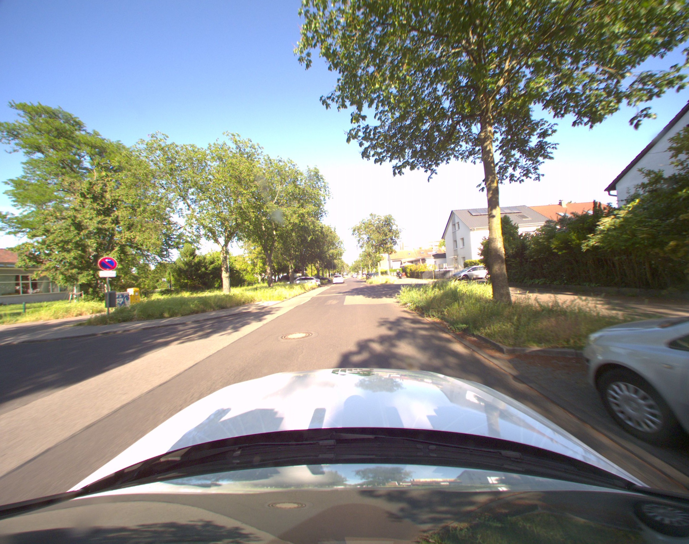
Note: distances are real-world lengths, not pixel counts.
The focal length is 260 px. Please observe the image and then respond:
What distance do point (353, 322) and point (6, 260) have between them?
245 feet

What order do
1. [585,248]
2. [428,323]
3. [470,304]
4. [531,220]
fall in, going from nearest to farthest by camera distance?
[470,304] → [428,323] → [585,248] → [531,220]

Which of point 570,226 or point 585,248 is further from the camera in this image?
point 570,226

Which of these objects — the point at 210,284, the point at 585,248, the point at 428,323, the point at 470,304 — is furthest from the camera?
the point at 210,284

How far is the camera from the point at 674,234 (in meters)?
7.87

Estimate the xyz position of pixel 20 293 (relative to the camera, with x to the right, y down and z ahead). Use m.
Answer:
(-38.82, 2.72, 30.42)

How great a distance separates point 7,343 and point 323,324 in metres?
10.8

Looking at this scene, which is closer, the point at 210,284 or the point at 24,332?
the point at 24,332

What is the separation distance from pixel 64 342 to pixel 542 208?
4963cm

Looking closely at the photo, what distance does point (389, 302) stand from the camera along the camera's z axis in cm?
1257

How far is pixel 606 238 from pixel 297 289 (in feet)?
65.3

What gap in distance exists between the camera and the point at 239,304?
15.2m

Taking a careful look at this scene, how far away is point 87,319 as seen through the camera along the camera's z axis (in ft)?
42.2

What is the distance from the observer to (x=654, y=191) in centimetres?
850

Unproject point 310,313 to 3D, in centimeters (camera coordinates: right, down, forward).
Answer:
(-154, 169, 1025)

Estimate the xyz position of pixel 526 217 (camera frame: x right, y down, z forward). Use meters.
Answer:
(24.55, -7.31, 35.74)

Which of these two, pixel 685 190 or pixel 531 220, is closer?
pixel 685 190

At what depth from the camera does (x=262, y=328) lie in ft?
25.9

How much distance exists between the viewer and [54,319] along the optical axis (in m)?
13.1

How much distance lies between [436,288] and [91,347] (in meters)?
10.7

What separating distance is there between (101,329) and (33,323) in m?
5.97

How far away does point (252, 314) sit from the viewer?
10992mm

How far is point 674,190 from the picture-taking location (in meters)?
7.65
